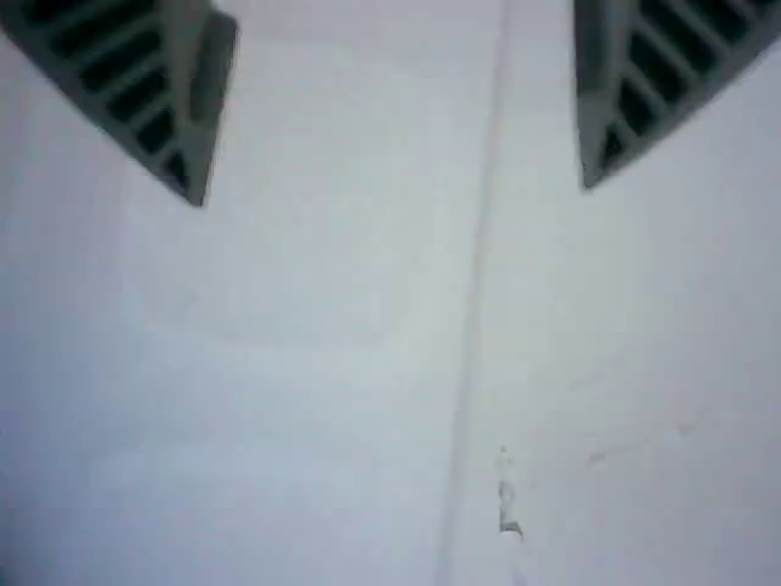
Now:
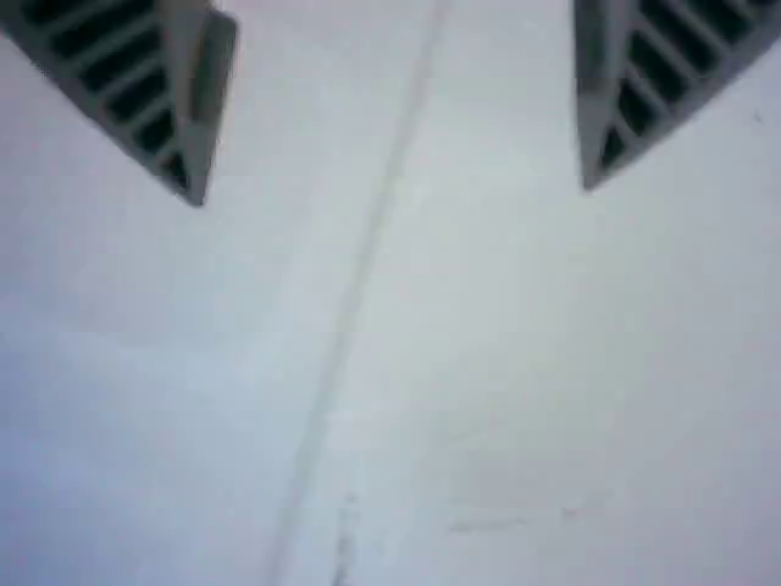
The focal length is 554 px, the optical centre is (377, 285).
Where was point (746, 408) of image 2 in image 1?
[684, 357]
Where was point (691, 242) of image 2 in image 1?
[599, 219]
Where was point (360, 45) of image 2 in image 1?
[282, 107]
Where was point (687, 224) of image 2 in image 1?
[592, 204]
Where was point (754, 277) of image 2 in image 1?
[664, 239]
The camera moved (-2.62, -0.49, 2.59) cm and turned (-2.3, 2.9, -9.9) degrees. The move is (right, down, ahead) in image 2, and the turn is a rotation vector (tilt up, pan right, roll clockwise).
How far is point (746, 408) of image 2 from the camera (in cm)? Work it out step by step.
In image 1: (684, 357)
Lens distortion: small
With the camera's turn undone = (684, 357) rotated by (2.3, -2.9, 9.9) degrees = (632, 381)
Shift in x = 632 − 746 = -114 px
Pixels from centre = 632 − 377 = 255 px
Depth = (focal length × move right − pixels from centre × move ahead) / shift = (554 × (-2.62) − 255 × 2.59) / (-114) = (-1451.48 − 660.45) / (-114) = -2111.93 / (-114) = 18.5 cm
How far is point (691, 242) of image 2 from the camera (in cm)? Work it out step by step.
In image 1: (599, 219)
Lens distortion: small
With the camera's turn undone = (599, 219) rotated by (2.3, -2.9, 9.9) degrees = (578, 234)
Shift in x = 578 − 691 = -113 px
Pixels from centre = 578 − 377 = 201 px
Depth = (focal length × move right − pixels from centre × move ahead) / shift = (554 × (-2.62) − 201 × 2.59) / (-113) = (-1451.48 − 520.59) / (-113) = -1972.07 / (-113) = 17.5 cm
